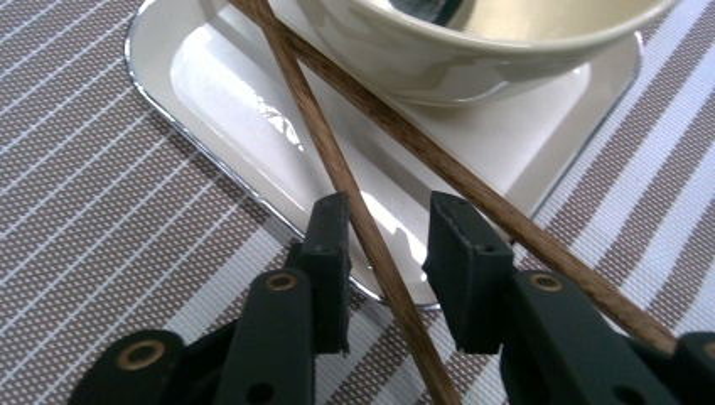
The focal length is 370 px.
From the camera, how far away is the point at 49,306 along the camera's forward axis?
0.122 m

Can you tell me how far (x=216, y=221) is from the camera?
13.2 cm

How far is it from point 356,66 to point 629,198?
0.120 m

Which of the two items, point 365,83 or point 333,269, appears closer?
point 333,269

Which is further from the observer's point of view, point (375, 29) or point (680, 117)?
point (680, 117)

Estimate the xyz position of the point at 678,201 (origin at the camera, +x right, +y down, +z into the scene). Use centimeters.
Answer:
(12.8, 0.0, 14.5)

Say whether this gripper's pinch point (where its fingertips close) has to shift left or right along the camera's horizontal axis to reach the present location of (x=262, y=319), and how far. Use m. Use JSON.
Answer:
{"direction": "left", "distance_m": 0.024}

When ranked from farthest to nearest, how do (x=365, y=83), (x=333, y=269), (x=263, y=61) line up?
(x=263, y=61) > (x=365, y=83) > (x=333, y=269)

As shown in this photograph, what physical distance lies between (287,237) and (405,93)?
64 mm

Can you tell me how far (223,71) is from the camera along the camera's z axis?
14.4cm

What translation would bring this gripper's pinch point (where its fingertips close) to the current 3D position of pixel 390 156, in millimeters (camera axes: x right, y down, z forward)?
(4, -24, 27)

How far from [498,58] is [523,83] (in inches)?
0.85

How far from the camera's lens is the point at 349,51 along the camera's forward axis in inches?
4.15

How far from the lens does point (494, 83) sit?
94 millimetres

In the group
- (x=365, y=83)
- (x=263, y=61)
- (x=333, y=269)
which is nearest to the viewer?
(x=333, y=269)

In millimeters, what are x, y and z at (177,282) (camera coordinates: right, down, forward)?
(-62, 28, 126)

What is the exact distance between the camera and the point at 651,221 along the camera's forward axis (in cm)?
14.2

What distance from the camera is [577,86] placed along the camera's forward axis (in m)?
0.152

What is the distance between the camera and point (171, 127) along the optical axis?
0.140 meters

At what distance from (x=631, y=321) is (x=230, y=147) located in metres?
0.133

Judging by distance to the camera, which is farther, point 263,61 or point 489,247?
point 263,61

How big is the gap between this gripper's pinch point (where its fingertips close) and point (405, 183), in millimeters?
30

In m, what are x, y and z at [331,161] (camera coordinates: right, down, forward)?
(-0.007, -0.012, 0.104)

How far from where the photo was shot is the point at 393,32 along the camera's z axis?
0.081 meters

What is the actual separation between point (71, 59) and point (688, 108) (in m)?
0.256

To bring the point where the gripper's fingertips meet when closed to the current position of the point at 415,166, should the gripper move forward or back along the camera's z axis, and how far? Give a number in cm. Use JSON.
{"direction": "forward", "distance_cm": 2.7}

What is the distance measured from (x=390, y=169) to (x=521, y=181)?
5.0 centimetres
